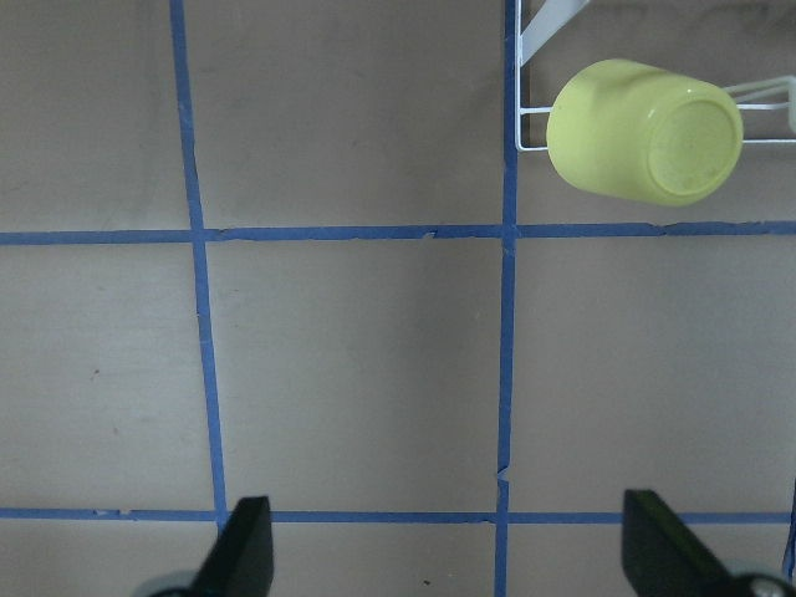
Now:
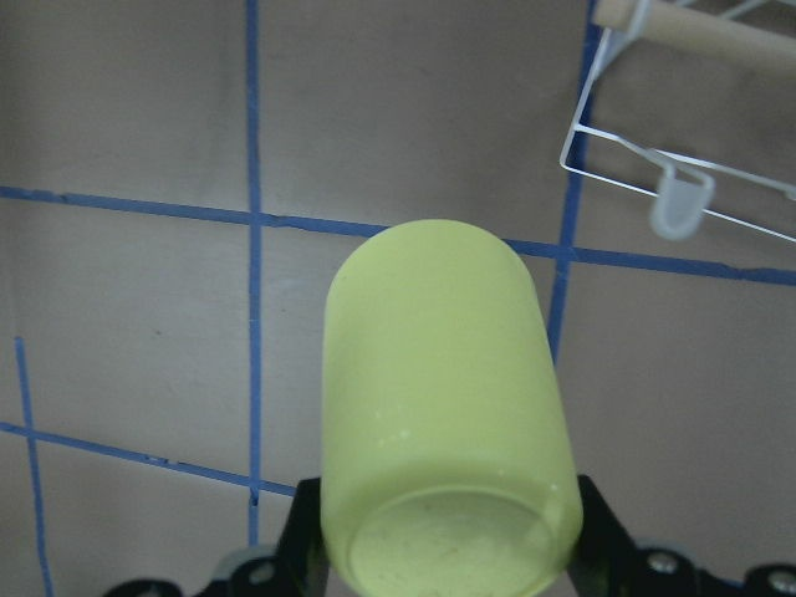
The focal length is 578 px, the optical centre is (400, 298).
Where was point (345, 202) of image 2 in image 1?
[291, 207]
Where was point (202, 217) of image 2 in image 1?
[138, 240]
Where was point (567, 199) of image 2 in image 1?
[506, 180]
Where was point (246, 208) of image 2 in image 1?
[188, 225]
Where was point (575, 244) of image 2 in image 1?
[517, 222]
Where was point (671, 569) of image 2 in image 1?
on the gripper
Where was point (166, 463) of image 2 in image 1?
[117, 514]
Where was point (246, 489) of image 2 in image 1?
[213, 524]
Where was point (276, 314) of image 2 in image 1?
[230, 331]
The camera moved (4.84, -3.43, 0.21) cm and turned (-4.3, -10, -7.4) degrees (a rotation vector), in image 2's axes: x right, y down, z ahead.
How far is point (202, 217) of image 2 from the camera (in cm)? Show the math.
Same point in image 1: (138, 240)
Lens distortion: small
Without the rotation = (138, 240) rotated by (4.3, 10, 7.4) degrees = (261, 175)
Shift in x = 261 − 202 = 59 px
Pixels from centre = 261 − 400 = -139 px
Depth = (focal length × move right − pixels from centre × move ahead) / shift = (578 × 4.84 − (-139) × 0.21) / 59 = (2797.52 − (-29.19)) / 59 = 2826.71 / 59 = 47.9 cm
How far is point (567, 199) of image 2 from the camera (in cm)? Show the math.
Same point in image 1: (506, 180)
Lens distortion: small
Without the rotation = (506, 180) rotated by (4.3, 10, 7.4) degrees = (636, 149)
Shift in x = 636 − 567 = 69 px
Pixels from centre = 636 − 400 = 236 px
Depth = (focal length × move right − pixels from centre × move ahead) / shift = (578 × 4.84 − 236 × 0.21) / 69 = (2797.52 − 49.56) / 69 = 2747.96 / 69 = 39.8 cm
